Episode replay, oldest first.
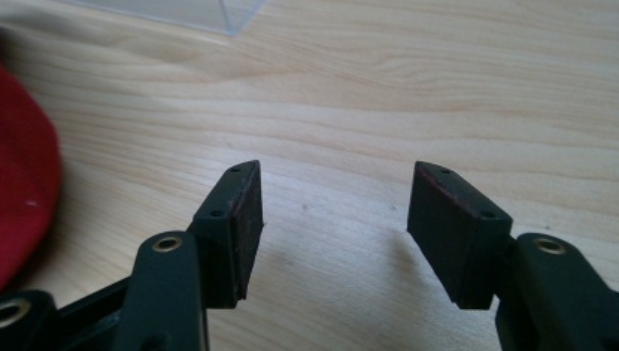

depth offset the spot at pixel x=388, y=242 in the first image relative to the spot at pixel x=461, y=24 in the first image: -6.7 cm.
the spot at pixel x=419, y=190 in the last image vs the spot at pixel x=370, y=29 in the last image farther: The spot at pixel x=370, y=29 in the last image.
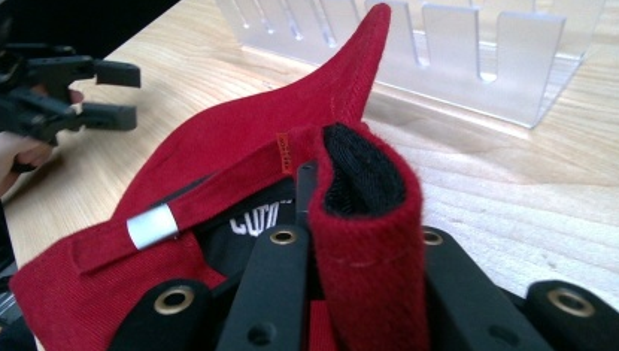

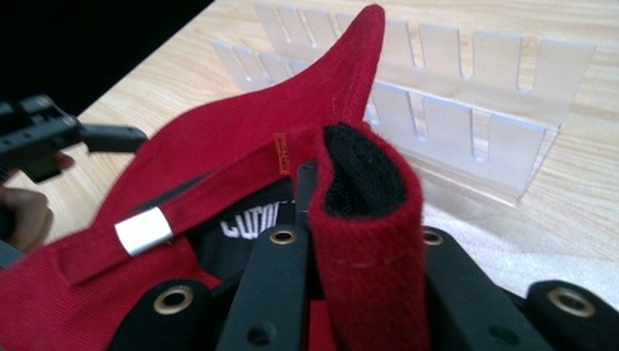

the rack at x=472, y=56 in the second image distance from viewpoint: 17.2 cm.
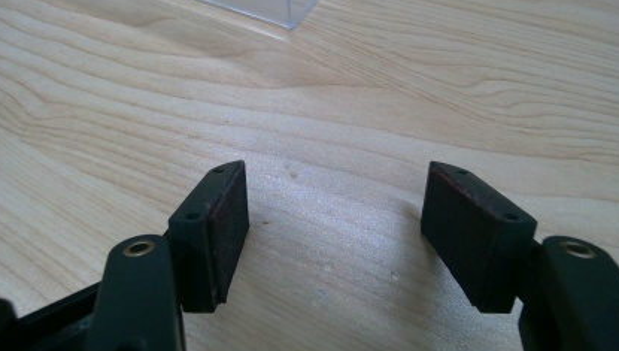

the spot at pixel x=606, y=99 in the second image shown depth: 18.0 cm.
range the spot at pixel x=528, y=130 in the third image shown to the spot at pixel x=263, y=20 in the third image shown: 28.9 cm.
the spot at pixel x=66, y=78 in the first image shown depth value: 17.7 cm.
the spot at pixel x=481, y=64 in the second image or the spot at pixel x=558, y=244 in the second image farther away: The spot at pixel x=481, y=64 in the second image.
